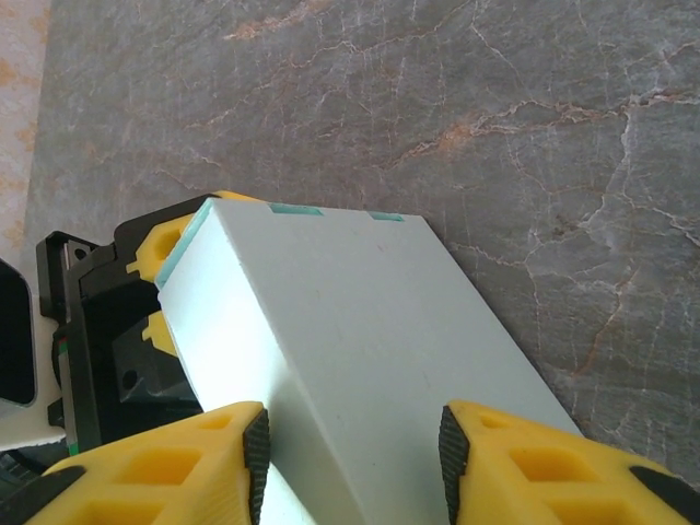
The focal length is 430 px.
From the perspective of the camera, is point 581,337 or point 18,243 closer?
point 581,337

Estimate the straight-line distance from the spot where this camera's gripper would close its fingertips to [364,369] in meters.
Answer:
0.013

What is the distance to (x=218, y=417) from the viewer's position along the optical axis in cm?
8.0

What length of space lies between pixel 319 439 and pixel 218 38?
27.9 centimetres

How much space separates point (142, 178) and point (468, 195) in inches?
10.95

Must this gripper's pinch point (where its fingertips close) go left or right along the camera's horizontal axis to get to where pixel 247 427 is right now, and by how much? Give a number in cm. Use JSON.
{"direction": "left", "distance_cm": 2.0}

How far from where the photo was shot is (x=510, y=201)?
0.163m

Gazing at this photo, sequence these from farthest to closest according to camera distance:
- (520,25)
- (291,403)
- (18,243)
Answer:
1. (18,243)
2. (520,25)
3. (291,403)

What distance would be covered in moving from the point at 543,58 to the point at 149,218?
154 millimetres

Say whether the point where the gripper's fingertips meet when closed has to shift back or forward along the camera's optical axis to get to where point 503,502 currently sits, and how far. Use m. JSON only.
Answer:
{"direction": "back", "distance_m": 0.035}

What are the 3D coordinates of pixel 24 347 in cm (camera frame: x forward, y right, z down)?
(12.9, -10.0, 2.7)

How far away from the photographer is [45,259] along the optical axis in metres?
0.157

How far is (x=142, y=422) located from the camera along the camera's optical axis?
13.4 cm

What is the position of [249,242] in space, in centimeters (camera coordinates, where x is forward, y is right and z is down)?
(10.8, -2.6, -0.4)

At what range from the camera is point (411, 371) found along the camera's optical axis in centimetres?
11.2

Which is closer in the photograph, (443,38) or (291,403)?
(291,403)

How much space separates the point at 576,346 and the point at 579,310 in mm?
13

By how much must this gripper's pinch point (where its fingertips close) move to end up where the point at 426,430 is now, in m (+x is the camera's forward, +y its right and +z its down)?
(0.009, 0.017, 0.006)

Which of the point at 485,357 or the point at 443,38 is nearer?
the point at 485,357

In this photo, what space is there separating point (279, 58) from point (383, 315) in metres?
0.187

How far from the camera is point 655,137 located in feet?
0.442

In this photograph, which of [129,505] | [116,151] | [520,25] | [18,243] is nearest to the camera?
[129,505]

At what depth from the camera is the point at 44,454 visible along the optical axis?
0.149 metres

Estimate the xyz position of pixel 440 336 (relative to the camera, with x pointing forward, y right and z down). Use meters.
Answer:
(0.131, 0.026, 0.024)

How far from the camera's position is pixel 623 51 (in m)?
0.140

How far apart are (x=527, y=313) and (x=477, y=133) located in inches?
2.88

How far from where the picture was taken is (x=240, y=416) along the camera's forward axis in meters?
0.081
